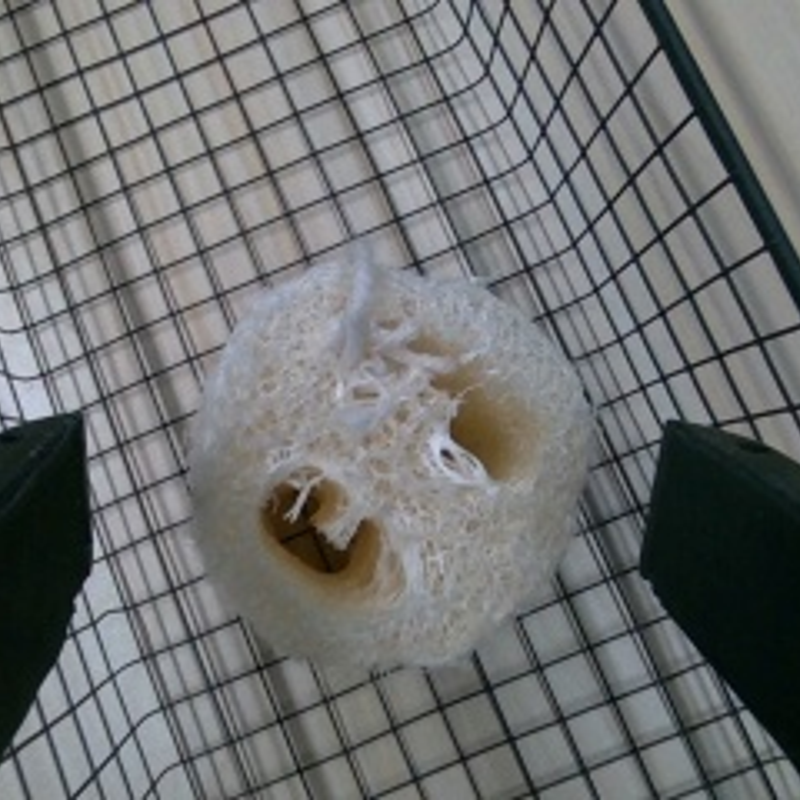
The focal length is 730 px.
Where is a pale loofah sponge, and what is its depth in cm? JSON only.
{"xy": [391, 468], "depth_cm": 10.6}
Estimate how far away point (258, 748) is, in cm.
18.1
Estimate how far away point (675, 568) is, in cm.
9.0
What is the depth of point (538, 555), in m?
0.11
